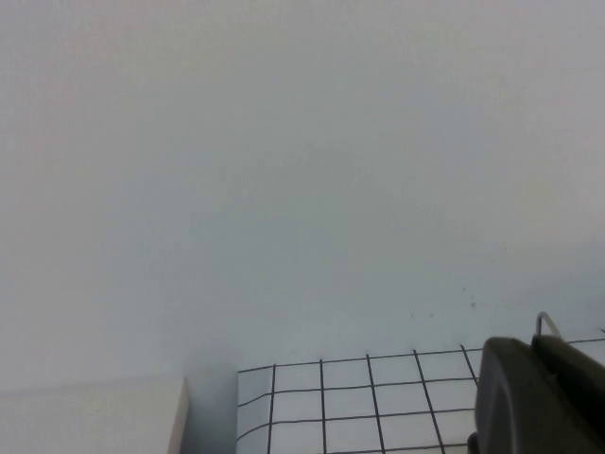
What distance separates the spot at (x=236, y=143) from the camera? A rough figure will do. Tell me briefly.
Answer:
The z-distance from the camera to the spot at (x=236, y=143) is 520 millimeters.
Would you say the spot at (x=382, y=22) is behind the spot at (x=394, y=370), depth-wise, from the camera's view?
Answer:
No.
What is the direct line distance between the spot at (x=406, y=227) and the spot at (x=282, y=194)? A rough figure will do. Tell me briefly.
Answer:
A string stretched from the spot at (x=406, y=227) to the spot at (x=282, y=194) would measure 128 millimeters.
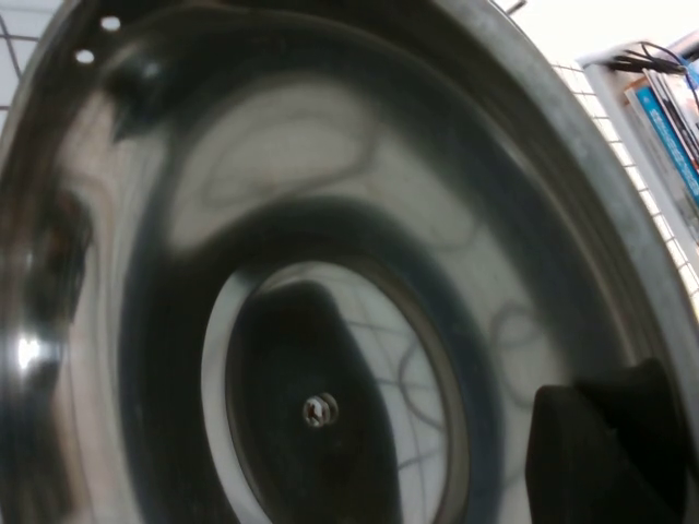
What distance separates the spot at (x=309, y=319) from the camera? A rough figure will do. Tell me briefly.
Answer:
The z-distance from the camera to the spot at (x=309, y=319) is 157 millimeters.
Would you say the spot at (x=634, y=150) is behind the spot at (x=287, y=150), depth-wise, from the camera's view?
Answer:
Yes.
What is the direct line distance between the spot at (x=133, y=254) and the spot at (x=110, y=242)? A rough figure will do. Tell me briefly.
Answer:
A string stretched from the spot at (x=133, y=254) to the spot at (x=110, y=242) would measure 6 millimeters.
